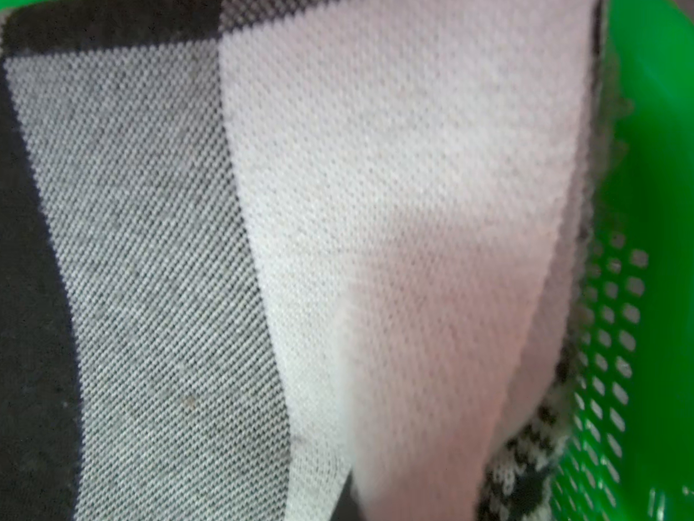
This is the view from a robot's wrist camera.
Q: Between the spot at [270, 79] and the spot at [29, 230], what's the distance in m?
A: 0.080
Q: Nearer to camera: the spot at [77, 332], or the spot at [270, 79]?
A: spot at [270, 79]
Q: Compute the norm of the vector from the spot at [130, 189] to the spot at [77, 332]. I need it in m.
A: 0.048
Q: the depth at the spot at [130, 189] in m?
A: 0.091
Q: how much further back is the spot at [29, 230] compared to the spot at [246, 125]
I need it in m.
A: 0.034
